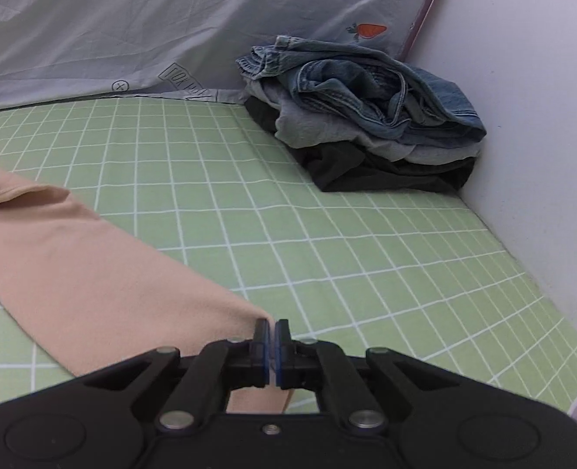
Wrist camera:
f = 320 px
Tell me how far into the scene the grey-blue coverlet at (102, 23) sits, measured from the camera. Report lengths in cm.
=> Around 39.5 cm.
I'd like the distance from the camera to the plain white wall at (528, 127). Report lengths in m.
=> Around 0.376 m.
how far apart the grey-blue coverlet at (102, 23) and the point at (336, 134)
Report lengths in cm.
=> Around 44.1 cm.
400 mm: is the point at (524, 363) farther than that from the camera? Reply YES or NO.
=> NO.
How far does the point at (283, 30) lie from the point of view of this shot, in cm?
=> Around 48.2 cm.
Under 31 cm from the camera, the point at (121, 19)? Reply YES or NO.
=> NO.
